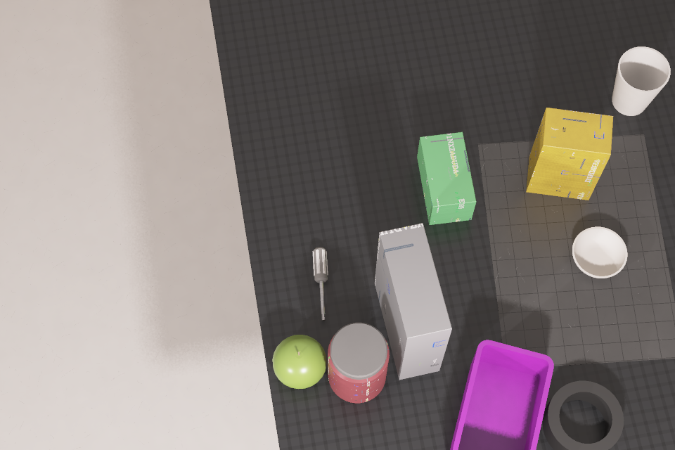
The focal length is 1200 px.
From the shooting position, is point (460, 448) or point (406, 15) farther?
point (406, 15)

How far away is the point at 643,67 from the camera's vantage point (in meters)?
1.94

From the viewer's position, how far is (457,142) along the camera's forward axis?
6.137ft

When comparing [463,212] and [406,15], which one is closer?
[463,212]

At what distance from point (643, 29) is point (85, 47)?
1.59 metres

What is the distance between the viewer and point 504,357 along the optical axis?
1761 mm

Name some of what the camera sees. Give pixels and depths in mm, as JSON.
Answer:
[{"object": "box", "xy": [411, 301], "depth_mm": 1625}, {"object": "screwdriver", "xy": [320, 273], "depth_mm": 1842}]

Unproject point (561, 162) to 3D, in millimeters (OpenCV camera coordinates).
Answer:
(336, -93, 1805)

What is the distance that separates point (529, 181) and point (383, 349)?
396 millimetres

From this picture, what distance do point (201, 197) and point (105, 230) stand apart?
246 mm

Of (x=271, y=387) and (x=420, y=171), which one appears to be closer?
(x=271, y=387)

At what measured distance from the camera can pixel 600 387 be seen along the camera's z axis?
1747 mm

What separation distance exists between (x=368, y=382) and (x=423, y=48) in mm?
626

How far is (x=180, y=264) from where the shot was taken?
2.88 meters

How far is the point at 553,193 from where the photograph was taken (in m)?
1.91

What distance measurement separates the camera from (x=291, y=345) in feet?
5.73

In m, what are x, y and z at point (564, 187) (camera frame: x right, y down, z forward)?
(0.355, -0.059, 1.881)

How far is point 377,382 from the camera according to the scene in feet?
5.62
